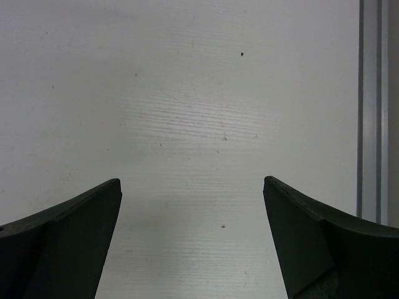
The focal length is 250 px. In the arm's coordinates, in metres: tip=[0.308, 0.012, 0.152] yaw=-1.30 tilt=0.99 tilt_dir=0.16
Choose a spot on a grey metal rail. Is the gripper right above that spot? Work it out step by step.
Grey metal rail: pixel (373, 124)
Going straight down, the gripper lands at: (177, 181)
Error right in the image ≈ 0.265 m
Error up in the image ≈ 0.072 m
Image right, in the arm's axes = (cos(yaw), sin(yaw)) = (cos(-1.30), sin(-1.30)) = (0.267, -0.964)
Image up, in the arm's axes = (-sin(yaw), cos(yaw)) = (0.964, 0.267)
Move = error right × image right + error up × image up = 0.265 × (0.267, -0.964) + 0.072 × (0.964, 0.267) = (0.140, -0.236) m
Goal = tip + move = (0.308, 0.012) + (0.140, -0.236) = (0.448, -0.224) m
Length of the move = √(0.140² + (-0.236)²) = 0.274 m
Lined up (within 0.02 m)? 0.274 ≥ 0.02, so no
